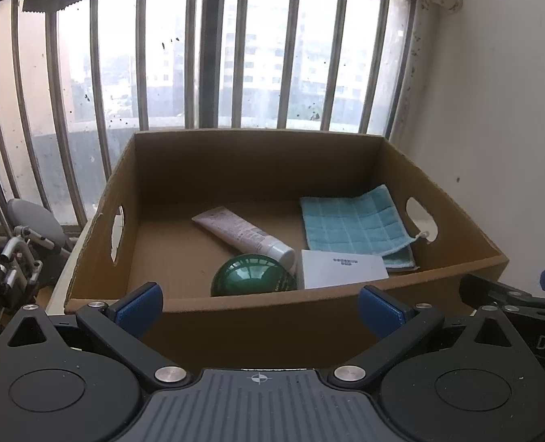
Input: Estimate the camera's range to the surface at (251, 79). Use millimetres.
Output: 685 millimetres
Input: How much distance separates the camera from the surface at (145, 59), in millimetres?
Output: 591 millimetres
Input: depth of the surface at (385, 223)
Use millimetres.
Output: 416 millimetres
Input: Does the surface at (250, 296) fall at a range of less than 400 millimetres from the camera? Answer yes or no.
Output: yes
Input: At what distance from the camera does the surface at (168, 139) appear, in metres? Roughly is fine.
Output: 0.37 metres
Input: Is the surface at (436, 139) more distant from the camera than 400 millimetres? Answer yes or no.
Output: yes
